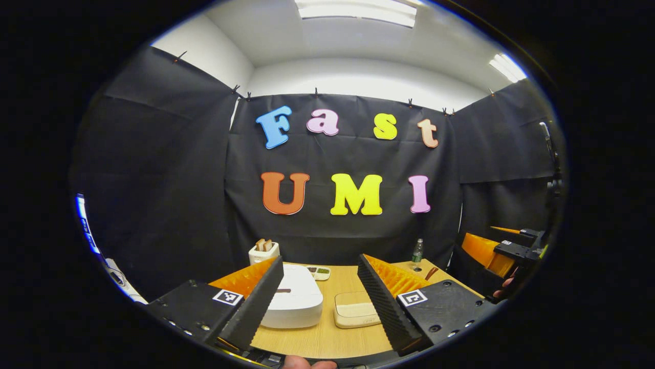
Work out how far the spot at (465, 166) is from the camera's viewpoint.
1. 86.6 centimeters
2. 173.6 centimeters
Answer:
1
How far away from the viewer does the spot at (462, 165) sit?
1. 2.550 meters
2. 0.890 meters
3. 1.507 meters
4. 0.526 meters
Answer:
2
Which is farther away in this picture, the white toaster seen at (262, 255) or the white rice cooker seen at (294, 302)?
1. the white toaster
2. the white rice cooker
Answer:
1
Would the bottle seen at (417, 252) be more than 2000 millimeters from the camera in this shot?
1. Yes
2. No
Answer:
2
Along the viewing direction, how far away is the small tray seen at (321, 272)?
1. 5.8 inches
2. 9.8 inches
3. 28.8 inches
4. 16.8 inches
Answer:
3
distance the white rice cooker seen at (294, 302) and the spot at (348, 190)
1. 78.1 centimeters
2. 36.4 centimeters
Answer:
1
